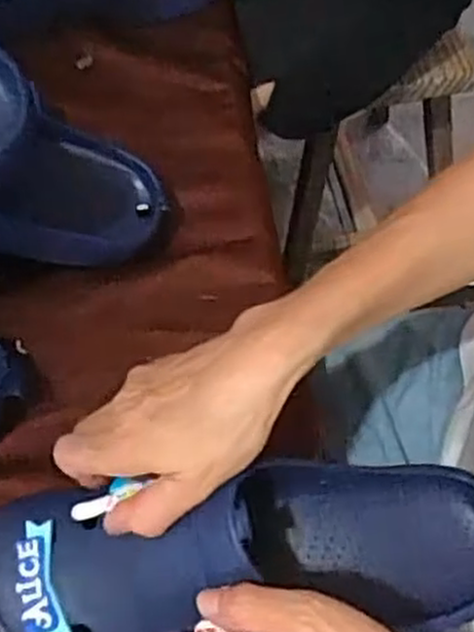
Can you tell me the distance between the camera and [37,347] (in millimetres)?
548

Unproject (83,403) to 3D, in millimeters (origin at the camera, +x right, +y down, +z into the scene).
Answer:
(-103, 59, 529)

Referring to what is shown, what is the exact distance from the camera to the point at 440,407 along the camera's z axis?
58.7 cm

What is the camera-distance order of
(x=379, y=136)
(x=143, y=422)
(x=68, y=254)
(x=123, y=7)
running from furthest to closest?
(x=379, y=136)
(x=123, y=7)
(x=68, y=254)
(x=143, y=422)

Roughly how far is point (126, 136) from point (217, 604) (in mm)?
379

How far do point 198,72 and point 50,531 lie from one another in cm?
39.7

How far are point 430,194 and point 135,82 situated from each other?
0.314 m

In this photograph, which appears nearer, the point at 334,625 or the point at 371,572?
the point at 334,625

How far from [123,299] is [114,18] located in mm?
270

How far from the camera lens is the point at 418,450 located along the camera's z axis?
22.50 inches

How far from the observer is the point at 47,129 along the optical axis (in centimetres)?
54.3

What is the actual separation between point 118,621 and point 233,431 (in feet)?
0.403

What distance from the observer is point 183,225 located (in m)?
0.583

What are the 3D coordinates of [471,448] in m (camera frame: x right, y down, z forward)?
(0.166, 0.093, 0.551)

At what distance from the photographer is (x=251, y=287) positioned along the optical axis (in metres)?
0.551

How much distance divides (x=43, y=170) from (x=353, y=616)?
1.197ft

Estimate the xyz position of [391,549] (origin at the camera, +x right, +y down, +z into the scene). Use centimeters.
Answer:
(8.7, 13.0, 44.1)

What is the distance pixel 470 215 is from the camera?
1.303 ft

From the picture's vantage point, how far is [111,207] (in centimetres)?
55.9

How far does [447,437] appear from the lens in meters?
0.570

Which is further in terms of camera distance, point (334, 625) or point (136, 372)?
point (136, 372)

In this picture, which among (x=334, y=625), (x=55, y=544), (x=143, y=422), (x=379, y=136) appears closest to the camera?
(x=334, y=625)

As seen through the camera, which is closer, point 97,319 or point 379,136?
point 97,319
